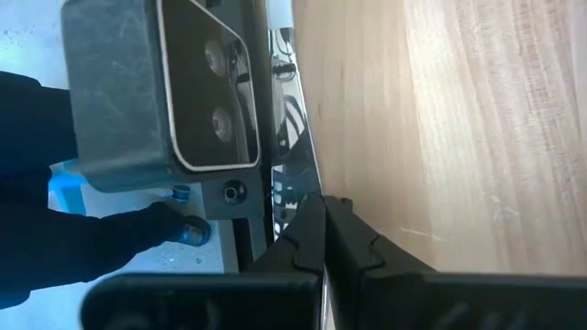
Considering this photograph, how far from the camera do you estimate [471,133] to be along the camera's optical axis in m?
0.104

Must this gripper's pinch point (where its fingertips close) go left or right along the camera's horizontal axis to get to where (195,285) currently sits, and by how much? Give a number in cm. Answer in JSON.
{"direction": "left", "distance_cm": 2.2}

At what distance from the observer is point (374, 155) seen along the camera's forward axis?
111 millimetres

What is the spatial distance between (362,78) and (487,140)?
4.9cm

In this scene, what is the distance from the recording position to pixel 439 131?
10.6cm

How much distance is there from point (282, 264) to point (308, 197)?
4.3 centimetres

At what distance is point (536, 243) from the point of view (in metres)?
0.102

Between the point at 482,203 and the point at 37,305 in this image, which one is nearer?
the point at 482,203

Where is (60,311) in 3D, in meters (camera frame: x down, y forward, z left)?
(0.476, 0.958, 0.757)

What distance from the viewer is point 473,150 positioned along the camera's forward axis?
104mm

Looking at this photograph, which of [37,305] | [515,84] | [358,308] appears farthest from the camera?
[37,305]

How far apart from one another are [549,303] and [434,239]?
0.258 feet

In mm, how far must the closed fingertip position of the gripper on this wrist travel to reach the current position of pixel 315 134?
31

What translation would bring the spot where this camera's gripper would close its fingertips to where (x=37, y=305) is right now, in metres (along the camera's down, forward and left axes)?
(0.445, 0.862, 0.856)

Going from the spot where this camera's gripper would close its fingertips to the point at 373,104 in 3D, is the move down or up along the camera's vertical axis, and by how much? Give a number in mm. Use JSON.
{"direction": "up", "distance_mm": 41}

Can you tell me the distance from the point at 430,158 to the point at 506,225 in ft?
0.115

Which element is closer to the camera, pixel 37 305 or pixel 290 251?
pixel 290 251

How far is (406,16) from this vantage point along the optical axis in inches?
4.12

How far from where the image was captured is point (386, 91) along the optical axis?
0.357 ft

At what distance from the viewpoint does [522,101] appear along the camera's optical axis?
99 mm

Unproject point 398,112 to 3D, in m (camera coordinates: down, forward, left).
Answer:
(-0.019, 0.109, -0.038)

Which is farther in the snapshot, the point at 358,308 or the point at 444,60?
the point at 444,60

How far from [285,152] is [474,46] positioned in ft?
0.248

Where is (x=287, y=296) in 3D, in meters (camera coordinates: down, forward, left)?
(0.015, 0.035, 0.001)

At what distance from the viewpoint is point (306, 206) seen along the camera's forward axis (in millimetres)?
93

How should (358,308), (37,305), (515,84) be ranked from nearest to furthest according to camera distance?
(358,308) → (515,84) → (37,305)
